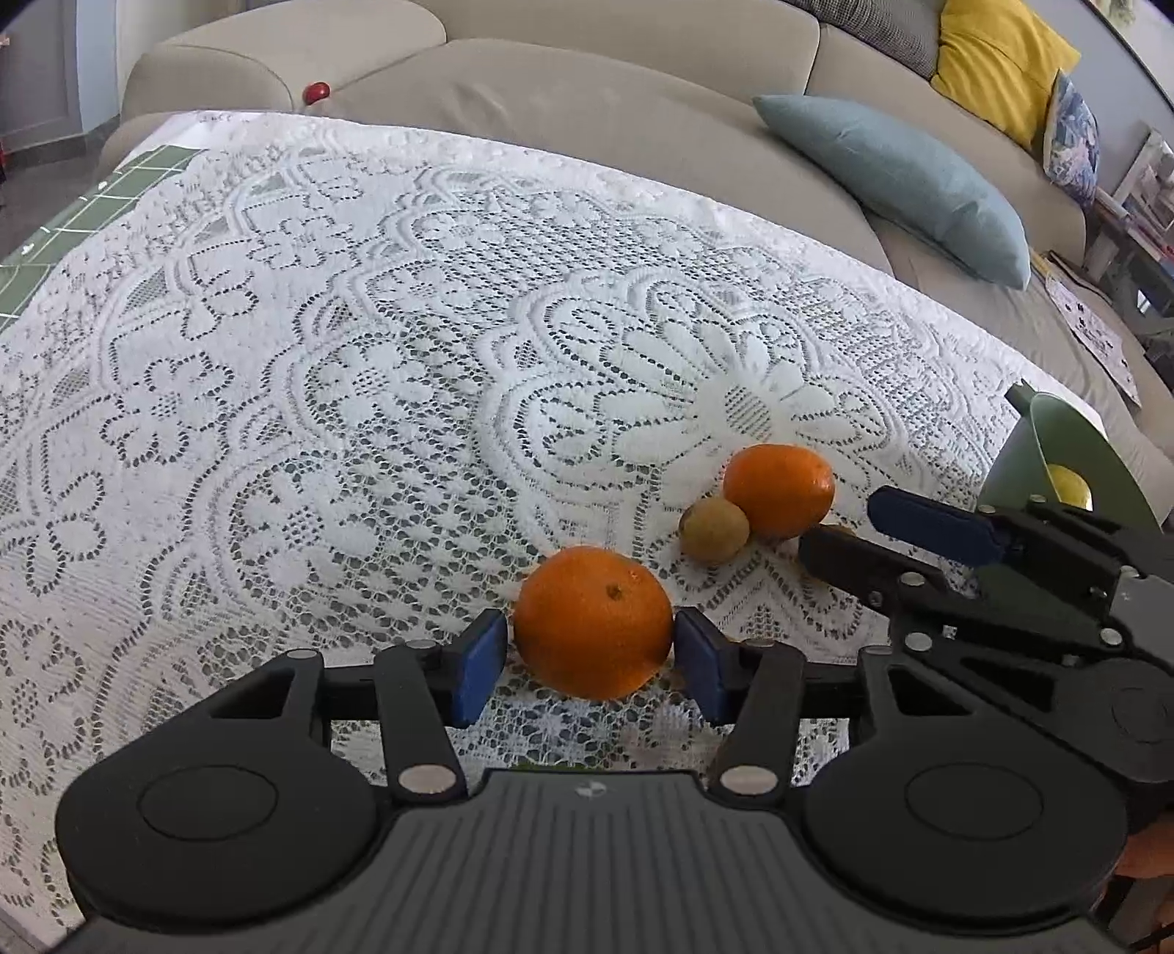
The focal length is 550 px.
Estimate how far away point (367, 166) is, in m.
0.336
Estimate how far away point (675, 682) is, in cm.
17.7
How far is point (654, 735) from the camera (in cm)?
16.5
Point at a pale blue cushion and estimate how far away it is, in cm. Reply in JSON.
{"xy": [899, 170], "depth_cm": 54.7}
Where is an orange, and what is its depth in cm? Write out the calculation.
Pixel: (593, 617)
Edge pixels: (518, 597), (668, 651)
Span in the image = √((668 - 518)² + (651 - 597)²) = 159 px
True span ≈ 4.3 cm
Distance = focal length · true span / span in the image = 550 · 4.3 / 159 = 14.9 cm
